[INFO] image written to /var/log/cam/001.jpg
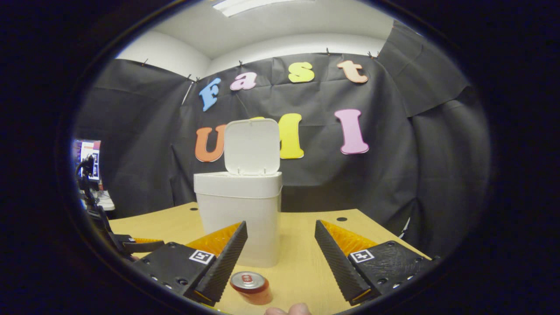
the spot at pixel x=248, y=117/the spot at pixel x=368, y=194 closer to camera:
the spot at pixel x=368, y=194
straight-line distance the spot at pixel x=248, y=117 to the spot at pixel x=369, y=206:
987 mm
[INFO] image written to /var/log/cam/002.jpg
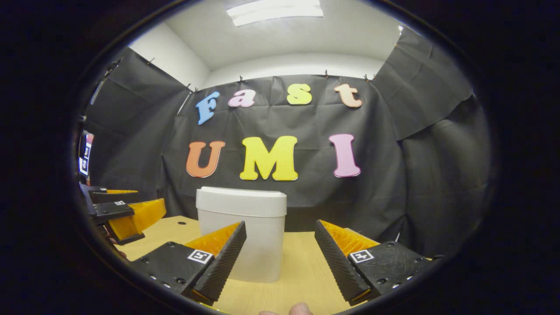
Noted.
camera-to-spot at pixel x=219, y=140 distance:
906 mm
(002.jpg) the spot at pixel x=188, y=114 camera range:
1026 mm
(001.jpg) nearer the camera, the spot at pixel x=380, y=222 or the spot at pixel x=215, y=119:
the spot at pixel x=380, y=222
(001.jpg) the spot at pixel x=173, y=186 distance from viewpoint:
907 mm
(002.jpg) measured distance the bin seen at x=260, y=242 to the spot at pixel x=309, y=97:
1032 mm
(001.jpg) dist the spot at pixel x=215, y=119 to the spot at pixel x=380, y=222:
1403 mm
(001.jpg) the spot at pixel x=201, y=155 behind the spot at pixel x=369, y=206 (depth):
249 mm
